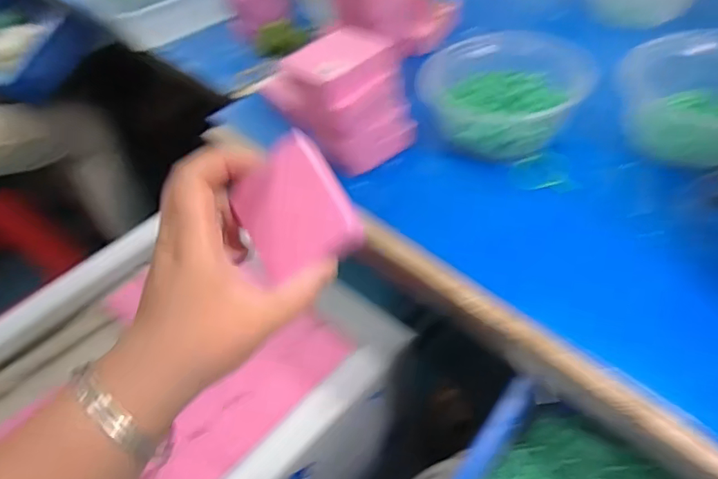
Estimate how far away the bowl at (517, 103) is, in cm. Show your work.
Edges: (414, 88), (594, 88)
Physical size: about 16.2 cm
Apparent size = 594 - 414 = 180 px
Focal length: about 470 px
Depth = focal length * physical size / apparent size = 470 * 16.2 / 180 = 42.3 cm
